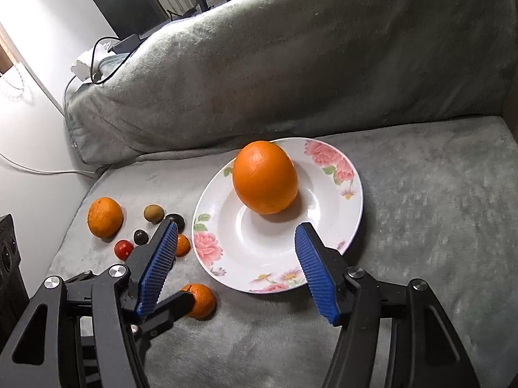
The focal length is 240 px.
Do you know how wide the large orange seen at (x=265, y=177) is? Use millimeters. 65mm.
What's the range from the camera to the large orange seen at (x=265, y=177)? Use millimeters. 218mm.
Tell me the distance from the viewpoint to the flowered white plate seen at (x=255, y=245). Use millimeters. 233mm.
